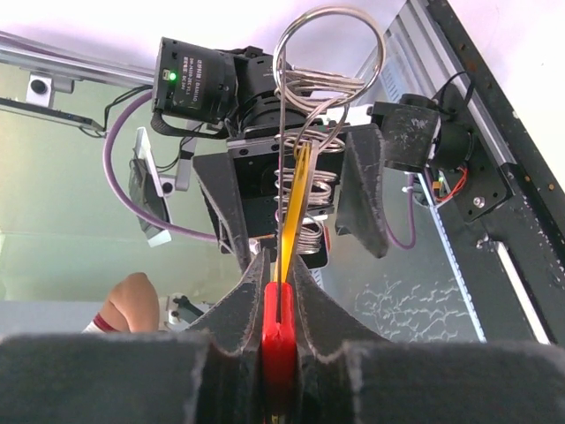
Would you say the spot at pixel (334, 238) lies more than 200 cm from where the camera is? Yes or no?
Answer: No.
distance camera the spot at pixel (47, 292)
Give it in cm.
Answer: Approximately 179.9 cm.
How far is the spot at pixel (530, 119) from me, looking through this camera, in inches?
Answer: Close to 17.1 in.
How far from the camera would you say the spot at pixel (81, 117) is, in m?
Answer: 0.576 m from the camera.
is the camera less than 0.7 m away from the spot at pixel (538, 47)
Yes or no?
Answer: Yes.
